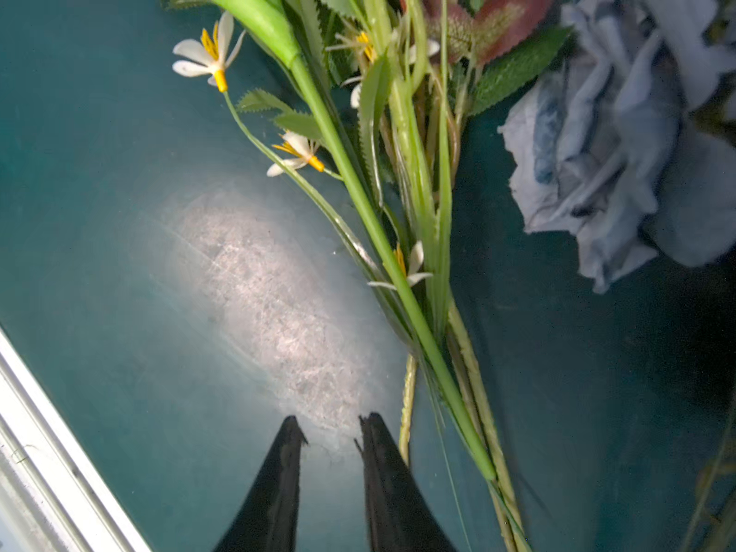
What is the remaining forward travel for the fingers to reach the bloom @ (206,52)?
0.113 meters
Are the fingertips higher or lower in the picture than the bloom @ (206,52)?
lower
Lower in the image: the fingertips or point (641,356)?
the fingertips
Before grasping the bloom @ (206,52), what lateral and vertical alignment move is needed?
left 0.058 meters, then up 0.106 meters
